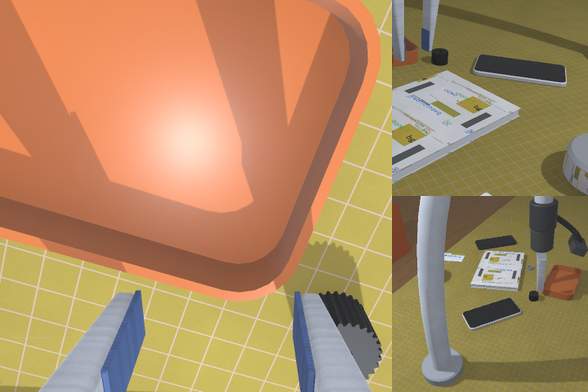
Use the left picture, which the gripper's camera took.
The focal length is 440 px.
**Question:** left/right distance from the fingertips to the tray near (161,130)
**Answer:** That's 18 millimeters to the left.

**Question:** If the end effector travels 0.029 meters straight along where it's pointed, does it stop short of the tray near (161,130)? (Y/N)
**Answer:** N

